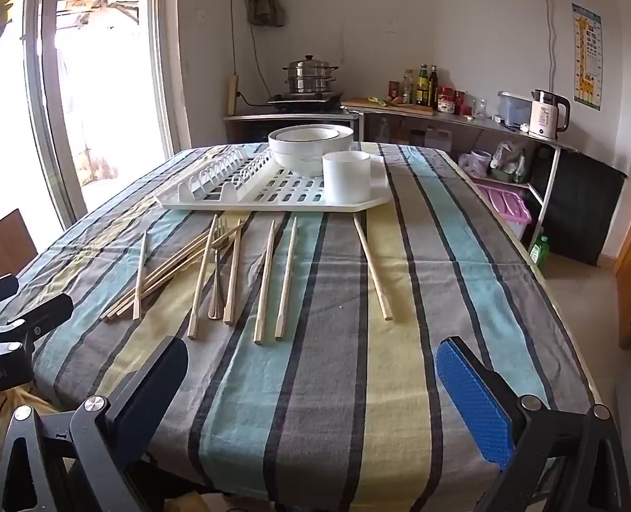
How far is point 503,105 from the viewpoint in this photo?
4.028 feet

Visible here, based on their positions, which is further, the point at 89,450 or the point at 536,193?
the point at 536,193

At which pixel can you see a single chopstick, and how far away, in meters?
(372, 270), 0.298 meters

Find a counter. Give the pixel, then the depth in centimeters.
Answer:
(447,117), 119.3 centimeters

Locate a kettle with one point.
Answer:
[549,112]

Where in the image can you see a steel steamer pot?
(310,74)

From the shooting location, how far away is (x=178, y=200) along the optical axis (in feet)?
1.470

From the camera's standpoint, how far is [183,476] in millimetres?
158

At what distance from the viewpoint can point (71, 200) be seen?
84.1cm

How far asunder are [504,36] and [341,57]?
3.368 feet

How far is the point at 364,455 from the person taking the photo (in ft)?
0.494

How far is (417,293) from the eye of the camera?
0.897 feet

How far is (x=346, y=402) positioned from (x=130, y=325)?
206mm

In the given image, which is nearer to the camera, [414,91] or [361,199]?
[361,199]

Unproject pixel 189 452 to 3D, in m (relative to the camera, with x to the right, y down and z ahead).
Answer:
(-0.081, 0.129, 0.151)

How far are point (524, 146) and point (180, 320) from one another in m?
1.787

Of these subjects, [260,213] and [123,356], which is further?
[260,213]

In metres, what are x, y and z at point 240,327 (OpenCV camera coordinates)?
(-0.063, 0.061, 0.242)

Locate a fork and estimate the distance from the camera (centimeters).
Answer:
(217, 270), 30.8 centimeters

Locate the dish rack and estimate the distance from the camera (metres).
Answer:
[234,204], 0.422 metres

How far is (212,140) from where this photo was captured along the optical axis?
1.441 metres

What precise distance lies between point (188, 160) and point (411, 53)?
1.453 m

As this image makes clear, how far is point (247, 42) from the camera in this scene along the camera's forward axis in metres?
1.419
